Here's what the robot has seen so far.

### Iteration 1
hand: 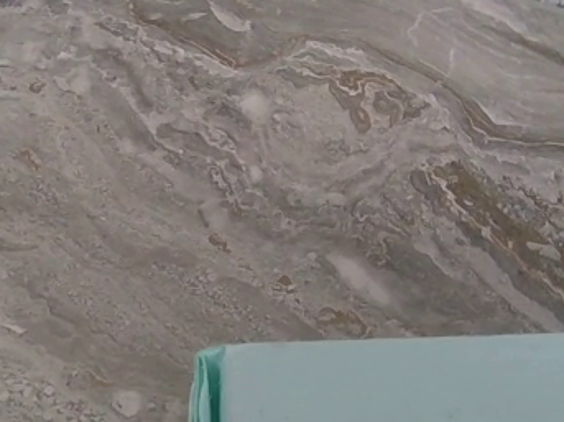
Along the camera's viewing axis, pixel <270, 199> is 30.5cm out.
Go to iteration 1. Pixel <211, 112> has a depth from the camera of 33.2cm.
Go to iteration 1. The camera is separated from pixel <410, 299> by 28.7cm.

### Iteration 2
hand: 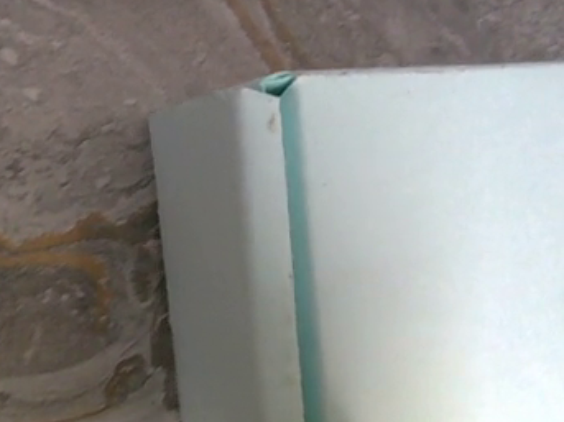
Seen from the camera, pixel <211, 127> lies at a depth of 9.1cm.
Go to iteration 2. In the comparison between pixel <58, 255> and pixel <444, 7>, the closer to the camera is pixel <58, 255>.
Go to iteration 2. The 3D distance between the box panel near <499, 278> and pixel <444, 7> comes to 7.9cm.

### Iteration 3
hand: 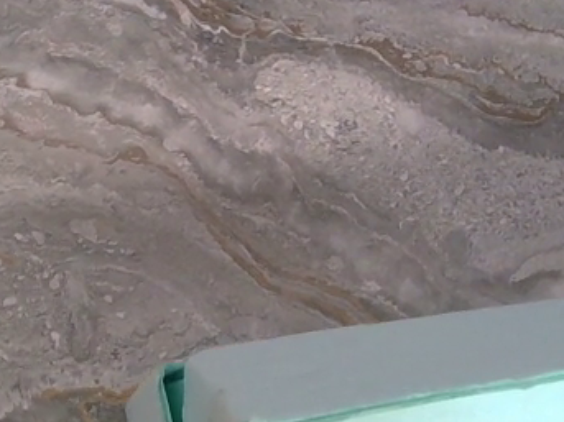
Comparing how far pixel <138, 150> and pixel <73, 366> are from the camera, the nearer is pixel <73, 366>.
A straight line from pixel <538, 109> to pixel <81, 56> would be 19.3cm long.
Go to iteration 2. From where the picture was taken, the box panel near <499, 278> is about 10.5cm away.
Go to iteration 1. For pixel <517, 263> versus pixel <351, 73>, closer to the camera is pixel <517, 263>.
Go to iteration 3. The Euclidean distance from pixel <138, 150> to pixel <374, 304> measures 10.2cm.
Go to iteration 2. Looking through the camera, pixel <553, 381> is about 11.2cm away.
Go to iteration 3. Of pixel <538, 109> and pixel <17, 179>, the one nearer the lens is pixel <17, 179>.
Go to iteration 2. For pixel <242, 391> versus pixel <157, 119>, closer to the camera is pixel <242, 391>.
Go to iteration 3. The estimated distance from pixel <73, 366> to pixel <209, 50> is 13.6cm.
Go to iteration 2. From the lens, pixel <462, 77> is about 10.2cm away.
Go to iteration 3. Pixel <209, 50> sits 26.1cm from the camera.
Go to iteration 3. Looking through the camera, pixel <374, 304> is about 23.3cm away.
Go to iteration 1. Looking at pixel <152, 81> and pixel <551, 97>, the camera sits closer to pixel <152, 81>.
